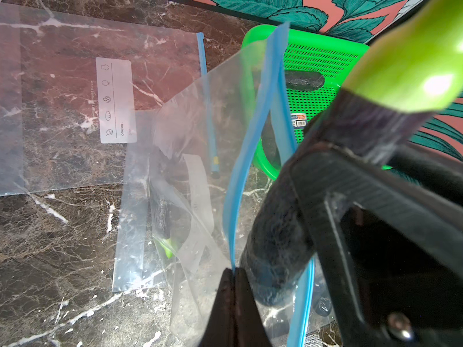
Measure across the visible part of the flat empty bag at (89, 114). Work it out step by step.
Actual span: about 26.9 cm
Opposite edges: (89, 17), (90, 184)
Span in the image = sqrt((90 - 89)^2 + (184 - 17)^2) = 167 px
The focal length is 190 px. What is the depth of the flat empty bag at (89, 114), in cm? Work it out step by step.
Depth = focal length * actual span / span in the image = 190 * 26.9 / 167 = 30.6 cm
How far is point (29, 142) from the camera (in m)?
0.28
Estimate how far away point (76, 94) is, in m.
0.31
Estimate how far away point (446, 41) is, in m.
0.04
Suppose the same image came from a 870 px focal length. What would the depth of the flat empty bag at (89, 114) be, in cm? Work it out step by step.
Depth = focal length * actual span / span in the image = 870 * 26.9 / 167 = 140.1 cm
